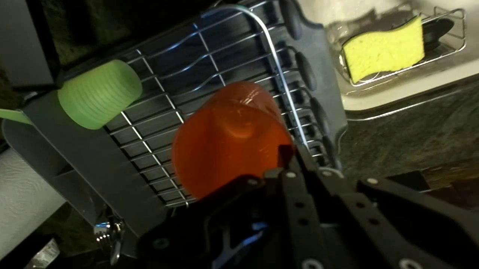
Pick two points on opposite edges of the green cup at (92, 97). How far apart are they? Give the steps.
True span ≈ 10.3 cm
Edges: (68, 115), (132, 68)
Span in the image = √((132 − 68)² + (115 − 68)²) = 79 px
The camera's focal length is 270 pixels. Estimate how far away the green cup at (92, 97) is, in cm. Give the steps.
Distance from the camera = focal length × true span ÷ span in the image = 270 × 10.3 ÷ 79 = 35.2 cm
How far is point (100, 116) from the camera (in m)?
0.372
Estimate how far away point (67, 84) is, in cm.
35.1
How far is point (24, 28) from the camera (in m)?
0.212
